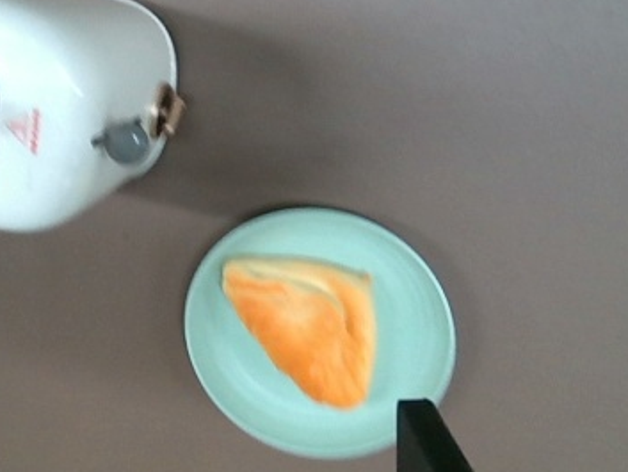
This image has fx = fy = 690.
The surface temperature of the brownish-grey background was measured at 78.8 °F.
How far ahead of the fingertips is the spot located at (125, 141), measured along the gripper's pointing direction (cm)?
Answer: Something like 22.5 centimetres.
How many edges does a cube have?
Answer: A cube has 12 edges.
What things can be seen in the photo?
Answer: There is a golden-brown, roughly triangular pastry on a pale teal plate, part of a white rounded object with a grey knob-like part and a brown piece, and a black gripper tip at the bottom edge.
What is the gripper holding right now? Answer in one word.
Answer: Nothing
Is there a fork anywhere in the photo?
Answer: No, there's no fork.
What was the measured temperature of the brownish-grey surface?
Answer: The brownish-grey surface was measured at 78.8 °F.
